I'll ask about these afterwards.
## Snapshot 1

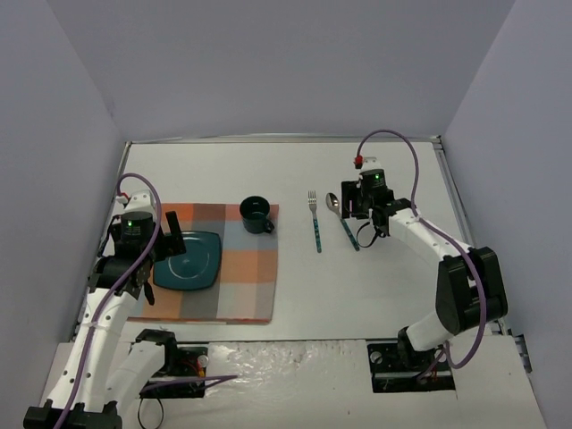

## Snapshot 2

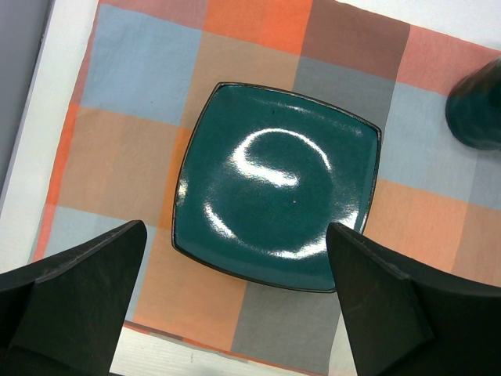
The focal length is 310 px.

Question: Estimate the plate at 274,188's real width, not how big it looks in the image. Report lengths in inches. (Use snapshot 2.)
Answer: 7.3

